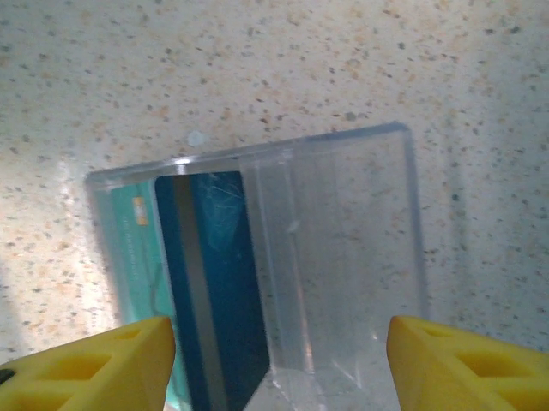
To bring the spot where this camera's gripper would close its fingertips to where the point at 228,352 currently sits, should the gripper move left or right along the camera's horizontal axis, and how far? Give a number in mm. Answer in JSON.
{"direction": "left", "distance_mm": 19}

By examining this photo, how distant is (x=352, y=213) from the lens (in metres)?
0.157

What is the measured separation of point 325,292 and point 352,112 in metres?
0.085

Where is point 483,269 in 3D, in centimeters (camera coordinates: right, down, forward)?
(10.0, 2.9, 16.1)

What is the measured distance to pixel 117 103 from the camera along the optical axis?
0.150m

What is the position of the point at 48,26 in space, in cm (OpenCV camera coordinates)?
(-10.0, -8.0, 14.7)

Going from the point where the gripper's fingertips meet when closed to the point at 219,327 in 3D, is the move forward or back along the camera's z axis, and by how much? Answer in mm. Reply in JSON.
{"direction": "forward", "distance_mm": 25}

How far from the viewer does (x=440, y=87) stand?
0.502ft

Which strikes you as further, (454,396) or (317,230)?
(317,230)

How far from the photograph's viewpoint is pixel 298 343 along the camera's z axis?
6.39 inches

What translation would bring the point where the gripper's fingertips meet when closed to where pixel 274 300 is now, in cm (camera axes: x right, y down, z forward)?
(-0.2, 0.9, 6.6)

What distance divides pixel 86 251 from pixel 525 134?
0.698 ft

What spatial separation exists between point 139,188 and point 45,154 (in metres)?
0.064

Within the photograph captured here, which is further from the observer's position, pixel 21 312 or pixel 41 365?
pixel 21 312

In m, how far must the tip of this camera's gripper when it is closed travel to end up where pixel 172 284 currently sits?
0.042

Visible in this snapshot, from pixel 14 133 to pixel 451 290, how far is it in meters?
0.217

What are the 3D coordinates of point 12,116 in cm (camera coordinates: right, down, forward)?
(-11.9, -4.2, 15.0)

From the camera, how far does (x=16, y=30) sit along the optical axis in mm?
146

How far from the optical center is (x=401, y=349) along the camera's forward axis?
0.084 meters

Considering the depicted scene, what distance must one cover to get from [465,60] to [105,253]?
189 mm

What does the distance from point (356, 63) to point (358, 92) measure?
13 millimetres

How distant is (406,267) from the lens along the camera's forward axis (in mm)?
160

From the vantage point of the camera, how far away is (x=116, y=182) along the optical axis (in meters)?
0.154

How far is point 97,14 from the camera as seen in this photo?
147 mm
